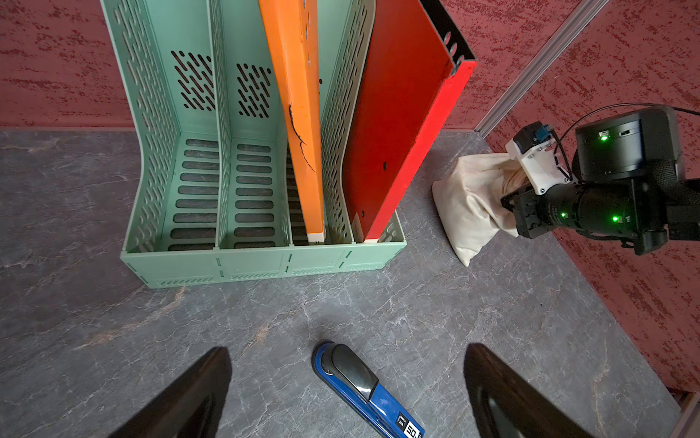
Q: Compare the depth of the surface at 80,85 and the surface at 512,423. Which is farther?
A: the surface at 80,85
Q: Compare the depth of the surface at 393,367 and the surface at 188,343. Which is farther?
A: the surface at 393,367
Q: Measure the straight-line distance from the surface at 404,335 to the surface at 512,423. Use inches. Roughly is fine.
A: 13 inches
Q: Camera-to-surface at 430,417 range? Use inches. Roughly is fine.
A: 13 inches
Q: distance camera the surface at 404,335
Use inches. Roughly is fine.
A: 15 inches
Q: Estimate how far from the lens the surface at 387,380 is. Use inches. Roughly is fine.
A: 13 inches
